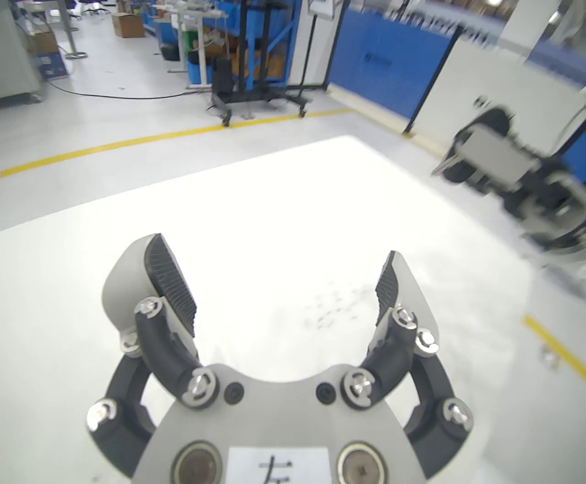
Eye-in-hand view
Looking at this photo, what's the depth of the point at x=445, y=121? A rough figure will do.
Approximately 8 feet.

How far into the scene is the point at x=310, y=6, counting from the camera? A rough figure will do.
Approximately 7 feet.

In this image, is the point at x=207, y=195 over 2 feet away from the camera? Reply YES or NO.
NO.

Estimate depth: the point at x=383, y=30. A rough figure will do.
Approximately 8 feet.

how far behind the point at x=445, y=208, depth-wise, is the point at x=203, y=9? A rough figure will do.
Approximately 5 feet.

